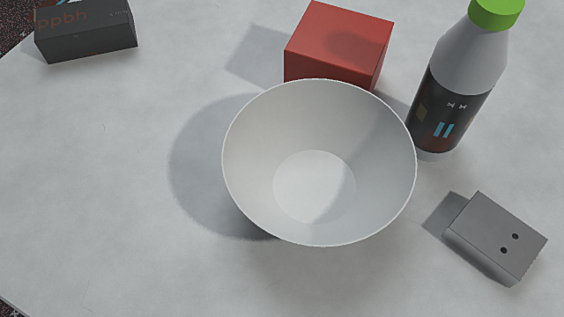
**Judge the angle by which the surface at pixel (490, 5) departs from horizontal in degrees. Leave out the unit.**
1

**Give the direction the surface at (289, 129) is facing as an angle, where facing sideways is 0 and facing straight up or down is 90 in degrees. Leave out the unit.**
39

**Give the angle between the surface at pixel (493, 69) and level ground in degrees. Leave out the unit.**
70

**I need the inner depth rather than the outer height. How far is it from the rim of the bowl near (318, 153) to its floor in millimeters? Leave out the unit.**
52

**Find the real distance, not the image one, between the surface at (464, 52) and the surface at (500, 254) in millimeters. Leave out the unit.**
153

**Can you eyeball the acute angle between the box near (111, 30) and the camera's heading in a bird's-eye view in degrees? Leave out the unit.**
74

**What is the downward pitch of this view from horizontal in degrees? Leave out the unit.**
60

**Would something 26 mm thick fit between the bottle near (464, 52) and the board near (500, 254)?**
yes

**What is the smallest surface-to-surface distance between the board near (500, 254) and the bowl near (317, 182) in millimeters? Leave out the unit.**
50

